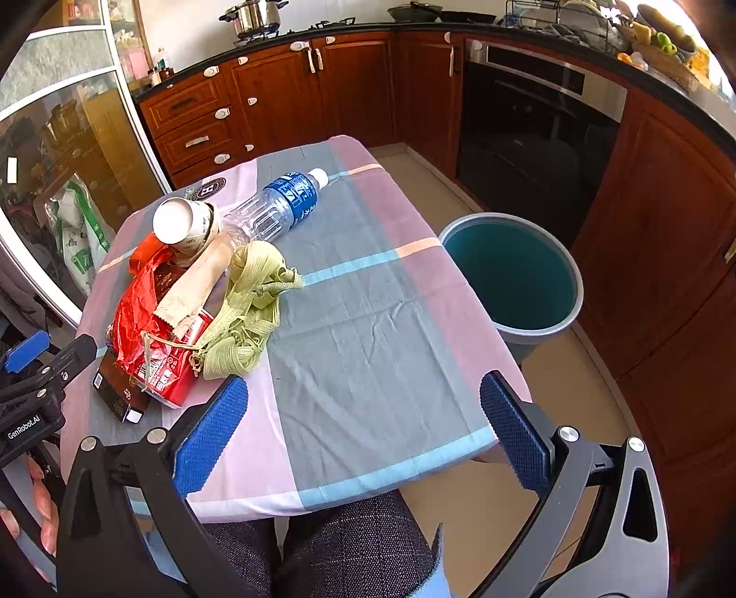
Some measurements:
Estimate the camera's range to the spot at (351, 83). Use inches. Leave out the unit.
41
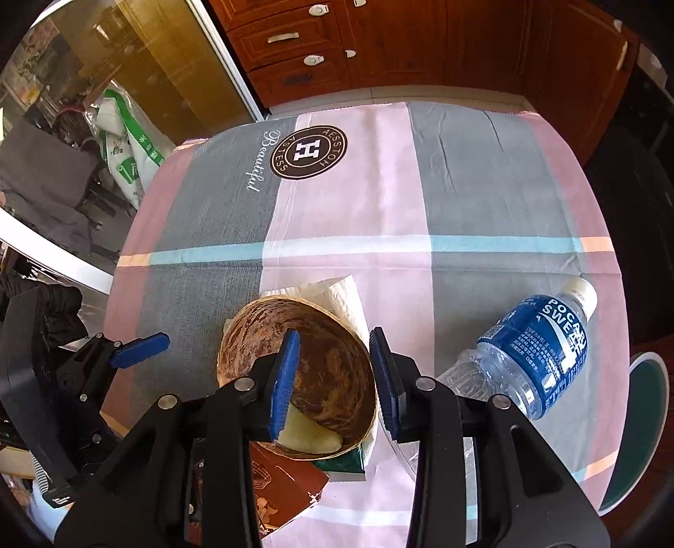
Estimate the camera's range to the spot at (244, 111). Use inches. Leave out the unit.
37
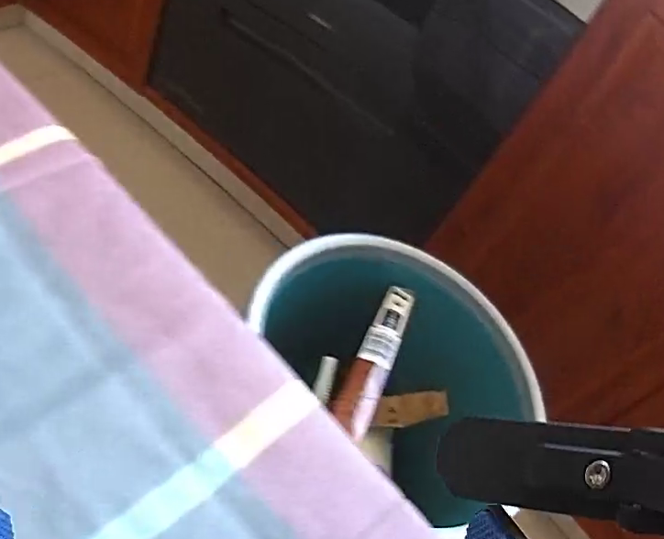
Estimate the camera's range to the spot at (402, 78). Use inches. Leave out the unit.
28
